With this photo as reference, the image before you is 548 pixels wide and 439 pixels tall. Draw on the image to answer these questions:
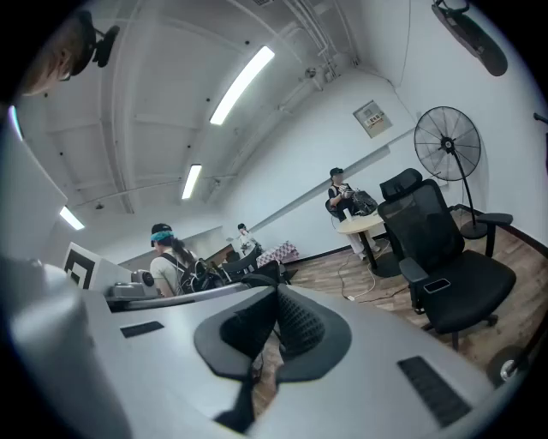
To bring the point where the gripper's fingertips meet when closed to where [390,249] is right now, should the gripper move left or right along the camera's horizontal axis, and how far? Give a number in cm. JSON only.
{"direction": "right", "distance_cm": 189.3}

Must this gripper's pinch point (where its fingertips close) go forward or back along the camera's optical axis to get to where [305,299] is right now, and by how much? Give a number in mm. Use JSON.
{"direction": "back", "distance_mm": 28}

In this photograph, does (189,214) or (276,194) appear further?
(189,214)

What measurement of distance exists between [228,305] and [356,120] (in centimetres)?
298.4

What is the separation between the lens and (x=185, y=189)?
115.49 inches

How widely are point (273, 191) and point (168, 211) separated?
335.5 cm

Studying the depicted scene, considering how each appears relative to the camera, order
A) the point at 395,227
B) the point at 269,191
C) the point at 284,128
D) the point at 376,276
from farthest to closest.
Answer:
the point at 269,191 > the point at 284,128 > the point at 376,276 > the point at 395,227

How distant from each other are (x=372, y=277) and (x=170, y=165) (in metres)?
4.26

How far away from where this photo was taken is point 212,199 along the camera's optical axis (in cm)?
435.4

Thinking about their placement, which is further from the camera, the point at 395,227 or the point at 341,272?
the point at 341,272

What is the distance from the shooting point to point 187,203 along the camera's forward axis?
12.782ft

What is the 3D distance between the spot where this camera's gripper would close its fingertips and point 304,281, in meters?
2.62

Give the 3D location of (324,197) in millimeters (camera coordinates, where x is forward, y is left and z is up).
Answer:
(2602, -994, 515)

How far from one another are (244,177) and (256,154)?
76.8 centimetres

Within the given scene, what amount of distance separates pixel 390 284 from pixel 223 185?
463.7 centimetres

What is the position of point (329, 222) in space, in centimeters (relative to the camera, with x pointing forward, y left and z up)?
(268.3, -113.3, -0.5)

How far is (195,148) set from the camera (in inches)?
85.60

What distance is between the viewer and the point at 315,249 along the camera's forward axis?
303.5 centimetres

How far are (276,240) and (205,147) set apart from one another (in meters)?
2.91

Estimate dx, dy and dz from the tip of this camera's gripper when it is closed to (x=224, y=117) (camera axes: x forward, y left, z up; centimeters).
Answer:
(151.1, 79.7, 168.8)

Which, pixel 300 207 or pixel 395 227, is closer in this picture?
pixel 395 227

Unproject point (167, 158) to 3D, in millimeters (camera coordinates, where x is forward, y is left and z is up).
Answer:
(2054, 2250, 1322)

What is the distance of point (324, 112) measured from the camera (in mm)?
2042

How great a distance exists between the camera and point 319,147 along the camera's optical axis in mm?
2323

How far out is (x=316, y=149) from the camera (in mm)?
2377

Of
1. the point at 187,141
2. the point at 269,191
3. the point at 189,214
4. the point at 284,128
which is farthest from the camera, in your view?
the point at 189,214

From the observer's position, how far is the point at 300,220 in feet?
10.01
